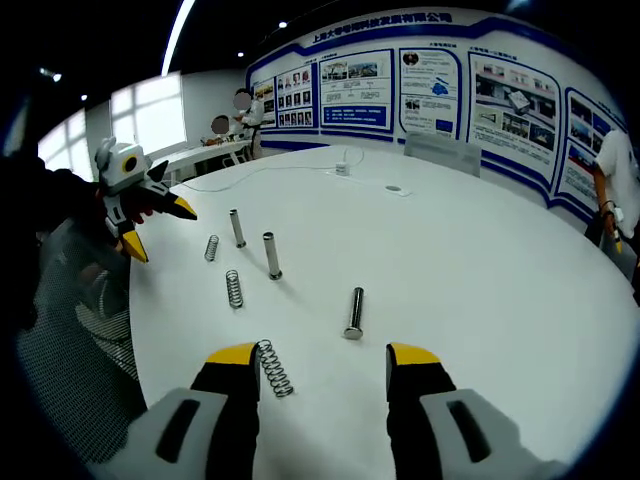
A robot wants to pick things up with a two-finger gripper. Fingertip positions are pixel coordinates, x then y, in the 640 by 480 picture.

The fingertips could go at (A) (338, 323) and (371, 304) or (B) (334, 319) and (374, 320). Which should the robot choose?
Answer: B

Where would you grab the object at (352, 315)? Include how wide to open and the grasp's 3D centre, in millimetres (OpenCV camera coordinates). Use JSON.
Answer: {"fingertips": [[339, 311], [372, 314]], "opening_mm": 33, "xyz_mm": [31, 65, 200]}

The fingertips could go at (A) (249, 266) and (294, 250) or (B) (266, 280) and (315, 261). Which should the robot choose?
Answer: A

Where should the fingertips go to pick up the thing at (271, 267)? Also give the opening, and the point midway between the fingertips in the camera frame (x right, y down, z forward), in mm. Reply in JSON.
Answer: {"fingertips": [[258, 260], [286, 255]], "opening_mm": 33, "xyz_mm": [-59, 12, 236]}

